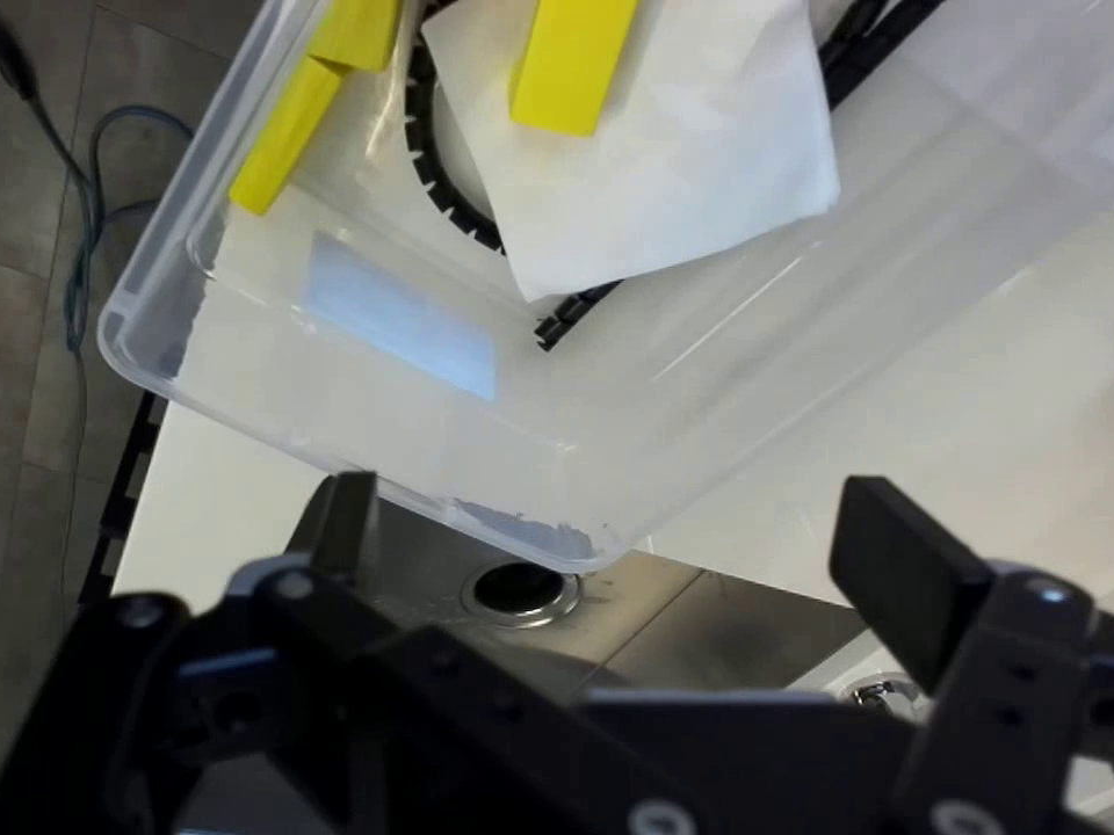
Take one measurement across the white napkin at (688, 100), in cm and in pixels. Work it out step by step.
Real size ≈ 12.5 cm
Edge pixels: (474, 157), (819, 67)
Size in the image = √((819 - 474)² + (157 - 67)²) = 357 px
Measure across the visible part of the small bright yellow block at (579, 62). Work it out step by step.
Real size ≈ 3.0 cm
Edge pixels: (527, 45), (613, 73)
Size in the image = √((613 - 527)² + (73 - 45)²) = 90 px
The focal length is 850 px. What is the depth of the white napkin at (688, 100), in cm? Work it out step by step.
Distance from the camera = focal length × real size / size in the image = 850 × 12.5 / 357 = 29.8 cm
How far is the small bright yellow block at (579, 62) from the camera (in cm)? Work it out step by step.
Distance from the camera = focal length × real size / size in the image = 850 × 3.0 / 90 = 28.3 cm
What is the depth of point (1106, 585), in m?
0.557
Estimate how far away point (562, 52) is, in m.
0.274
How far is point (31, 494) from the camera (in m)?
1.724
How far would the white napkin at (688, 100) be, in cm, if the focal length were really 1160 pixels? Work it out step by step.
Distance from the camera = focal length × real size / size in the image = 1160 × 12.5 / 357 = 40.6 cm
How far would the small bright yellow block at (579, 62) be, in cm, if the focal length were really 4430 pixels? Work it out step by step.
Distance from the camera = focal length × real size / size in the image = 4430 × 3.0 / 90 = 147.7 cm
